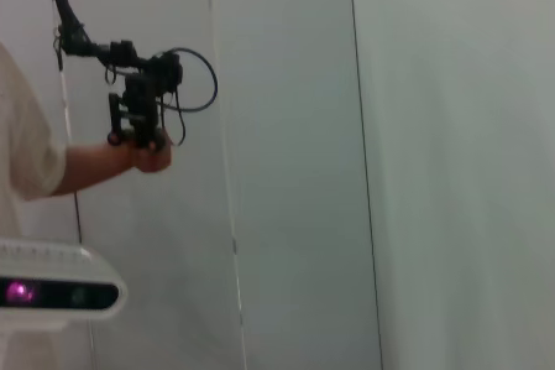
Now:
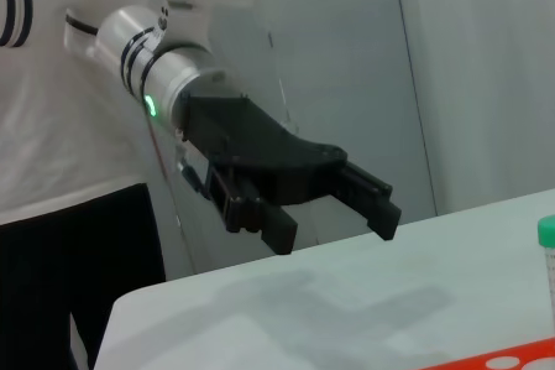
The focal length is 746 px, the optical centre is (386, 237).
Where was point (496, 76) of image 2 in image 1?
[461, 322]
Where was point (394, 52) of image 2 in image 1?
[359, 278]
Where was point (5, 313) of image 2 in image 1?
out of view
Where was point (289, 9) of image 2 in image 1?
[256, 225]
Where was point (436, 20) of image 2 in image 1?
[404, 254]
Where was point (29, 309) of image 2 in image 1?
out of view
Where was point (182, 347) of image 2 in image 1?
out of view
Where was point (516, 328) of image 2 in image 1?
out of view
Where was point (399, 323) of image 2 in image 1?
out of view
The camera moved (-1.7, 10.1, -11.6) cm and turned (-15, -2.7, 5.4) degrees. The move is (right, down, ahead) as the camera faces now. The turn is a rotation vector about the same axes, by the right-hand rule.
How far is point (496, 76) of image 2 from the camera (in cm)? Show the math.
In image 1: (461, 322)
Lens distortion: small
Corrected for the turn = (461, 322) rotated by (15, 2.7, -5.4) degrees = (496, 116)
Parallax in y = 116 - 76 = 40 px
Pixels from centre = 116 - 237 = -121 px
Depth = (focal length * move down - pixels from centre * move ahead) / parallax = (746 * 10.1 - (-121) * (-11.6)) / 40 = (7534.6 - 1403.6) / 40 = 6131 / 40 = 153.3 cm
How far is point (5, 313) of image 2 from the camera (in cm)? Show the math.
In image 1: out of view, so can't triangulate
Depth by eye ≈ 112.4 cm
